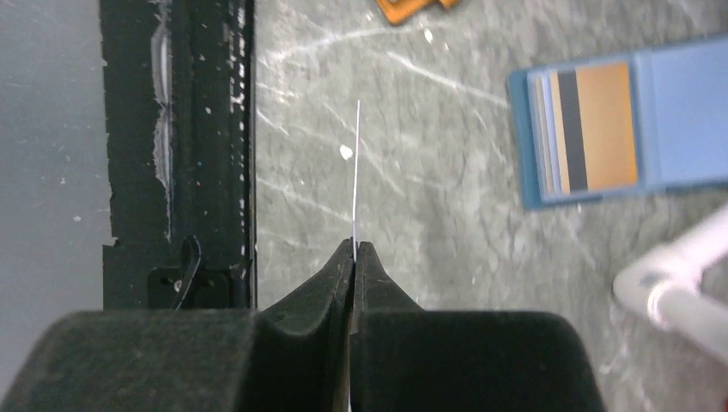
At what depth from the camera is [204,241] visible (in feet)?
0.993

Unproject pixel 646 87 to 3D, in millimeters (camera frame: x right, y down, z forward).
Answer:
(192, -81, 257)

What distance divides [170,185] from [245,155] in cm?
6.7

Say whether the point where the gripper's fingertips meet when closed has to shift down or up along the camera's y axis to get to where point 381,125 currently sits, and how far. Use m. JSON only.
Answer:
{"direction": "up", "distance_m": 0.079}

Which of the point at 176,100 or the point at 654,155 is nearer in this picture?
the point at 654,155

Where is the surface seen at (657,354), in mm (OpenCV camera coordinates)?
(221, 116, 285)

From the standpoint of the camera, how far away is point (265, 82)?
29.0cm

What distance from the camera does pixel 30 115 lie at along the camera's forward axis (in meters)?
0.305

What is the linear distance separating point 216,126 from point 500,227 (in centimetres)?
23.6

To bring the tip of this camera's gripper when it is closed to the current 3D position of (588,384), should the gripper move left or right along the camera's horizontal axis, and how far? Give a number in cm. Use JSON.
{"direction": "right", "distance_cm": 2.3}

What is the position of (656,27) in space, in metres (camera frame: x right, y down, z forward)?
(0.204, -0.126, 0.263)

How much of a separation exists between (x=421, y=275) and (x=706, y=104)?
231 mm

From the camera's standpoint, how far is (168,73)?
0.959 feet

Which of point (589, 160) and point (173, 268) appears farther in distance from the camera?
point (173, 268)

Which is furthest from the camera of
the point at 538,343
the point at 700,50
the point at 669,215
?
the point at 669,215

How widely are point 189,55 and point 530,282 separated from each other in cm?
32.0

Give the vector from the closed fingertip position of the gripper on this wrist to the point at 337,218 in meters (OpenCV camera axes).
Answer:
(-0.020, -0.007, 0.146)

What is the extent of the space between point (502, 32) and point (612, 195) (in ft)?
0.477

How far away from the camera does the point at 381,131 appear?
286 millimetres

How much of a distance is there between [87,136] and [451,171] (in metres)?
0.296

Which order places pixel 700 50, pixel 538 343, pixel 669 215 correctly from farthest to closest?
pixel 669 215, pixel 700 50, pixel 538 343

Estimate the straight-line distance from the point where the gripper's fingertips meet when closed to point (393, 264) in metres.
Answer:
0.150

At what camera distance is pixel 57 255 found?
31.4cm

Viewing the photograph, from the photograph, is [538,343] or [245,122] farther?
[245,122]

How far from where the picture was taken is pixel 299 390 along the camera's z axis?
5.3cm

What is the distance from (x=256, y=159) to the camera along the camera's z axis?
29.6 cm

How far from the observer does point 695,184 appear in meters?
0.259
